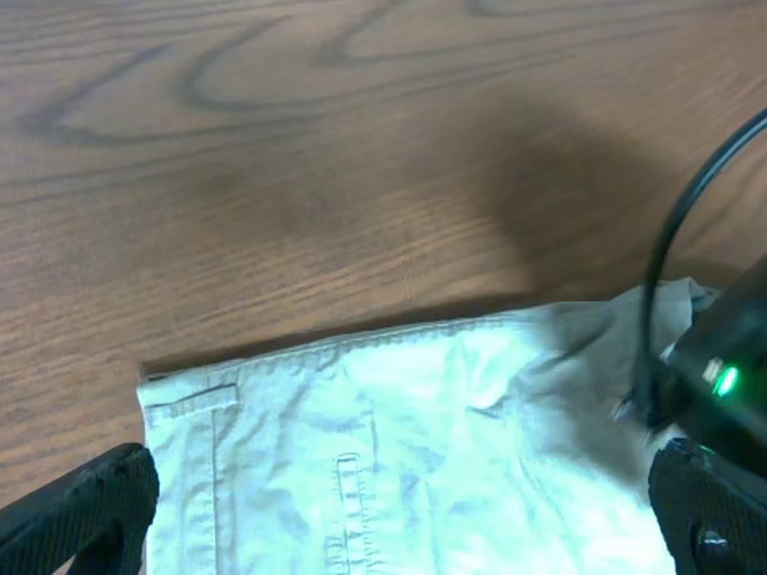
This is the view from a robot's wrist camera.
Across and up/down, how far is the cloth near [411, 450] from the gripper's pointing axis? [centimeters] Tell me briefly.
It's 0.3 centimetres to the right and 15.4 centimetres down.
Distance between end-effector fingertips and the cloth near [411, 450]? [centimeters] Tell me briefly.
My estimate: 22.7 centimetres.
